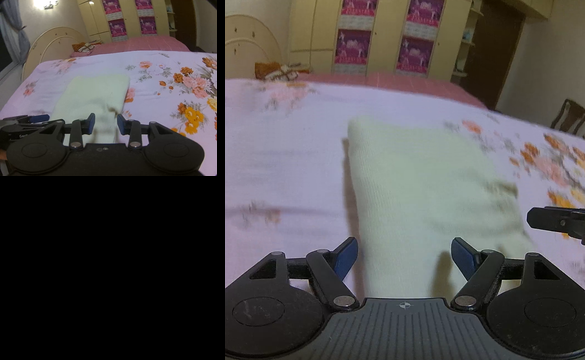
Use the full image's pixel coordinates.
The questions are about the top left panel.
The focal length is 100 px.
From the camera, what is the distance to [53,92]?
0.38 m

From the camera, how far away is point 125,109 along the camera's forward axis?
9.52 inches

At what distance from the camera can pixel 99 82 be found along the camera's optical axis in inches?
11.90

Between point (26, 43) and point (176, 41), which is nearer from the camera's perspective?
point (26, 43)

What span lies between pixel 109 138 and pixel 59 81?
1.212 ft

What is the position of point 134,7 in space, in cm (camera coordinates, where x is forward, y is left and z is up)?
(164.4, -63.6, 195.2)

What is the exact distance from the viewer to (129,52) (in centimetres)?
49.0

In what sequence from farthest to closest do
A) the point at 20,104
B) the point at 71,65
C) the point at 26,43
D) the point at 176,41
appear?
the point at 176,41 > the point at 26,43 > the point at 71,65 > the point at 20,104

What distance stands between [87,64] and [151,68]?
0.31m

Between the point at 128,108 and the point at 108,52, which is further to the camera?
the point at 108,52

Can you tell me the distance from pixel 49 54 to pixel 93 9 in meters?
1.70

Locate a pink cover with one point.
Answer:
(149, 43)

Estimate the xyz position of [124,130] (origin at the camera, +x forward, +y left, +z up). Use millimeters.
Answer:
(94, -18, -38)

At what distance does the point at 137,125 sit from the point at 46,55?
150.5cm

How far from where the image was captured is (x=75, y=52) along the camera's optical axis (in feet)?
5.72

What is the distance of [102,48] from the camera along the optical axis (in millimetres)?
1730

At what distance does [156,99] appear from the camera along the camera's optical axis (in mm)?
239

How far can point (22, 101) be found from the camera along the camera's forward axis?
38.4 cm
